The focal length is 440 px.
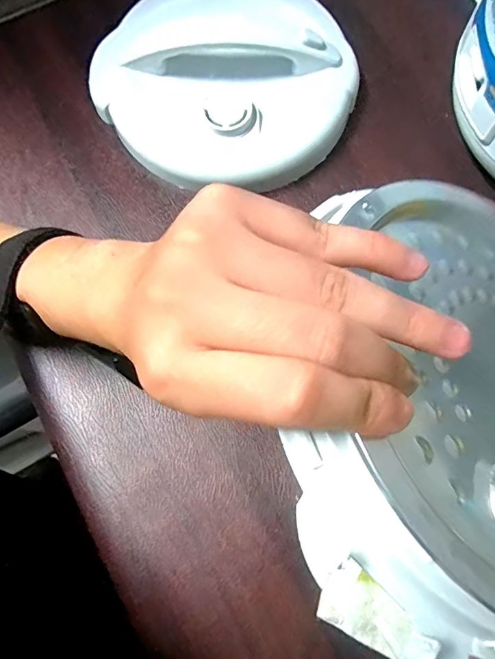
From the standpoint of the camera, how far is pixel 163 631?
0.926 ft

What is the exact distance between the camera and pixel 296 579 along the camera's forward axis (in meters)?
0.284

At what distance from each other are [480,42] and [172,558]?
0.410 metres

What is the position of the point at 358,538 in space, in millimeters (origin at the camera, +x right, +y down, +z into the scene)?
(34, 65, 129)

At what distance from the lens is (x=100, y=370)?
1.084 ft

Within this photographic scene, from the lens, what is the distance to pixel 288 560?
289 mm

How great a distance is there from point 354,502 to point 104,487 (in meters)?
0.226

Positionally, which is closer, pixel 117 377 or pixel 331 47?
pixel 117 377

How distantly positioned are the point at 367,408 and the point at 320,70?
344 millimetres

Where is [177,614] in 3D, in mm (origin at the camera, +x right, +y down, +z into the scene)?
(-46, 190, 281)

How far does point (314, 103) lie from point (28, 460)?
42.1cm

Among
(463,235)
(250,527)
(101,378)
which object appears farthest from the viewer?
(101,378)

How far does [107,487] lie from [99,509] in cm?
1.5

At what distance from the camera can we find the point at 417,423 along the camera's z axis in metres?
0.143

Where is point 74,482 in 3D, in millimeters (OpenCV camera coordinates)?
(-120, 109, 308)

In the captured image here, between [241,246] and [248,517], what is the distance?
0.228 m

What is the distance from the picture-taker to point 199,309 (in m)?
0.122

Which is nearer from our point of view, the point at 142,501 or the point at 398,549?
the point at 398,549

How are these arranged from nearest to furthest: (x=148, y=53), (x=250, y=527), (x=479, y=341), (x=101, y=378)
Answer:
(x=479, y=341) → (x=250, y=527) → (x=101, y=378) → (x=148, y=53)

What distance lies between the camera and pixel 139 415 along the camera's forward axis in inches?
12.64

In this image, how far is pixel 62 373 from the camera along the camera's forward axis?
1.079 feet

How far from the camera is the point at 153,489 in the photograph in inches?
12.00

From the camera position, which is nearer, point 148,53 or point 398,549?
point 398,549
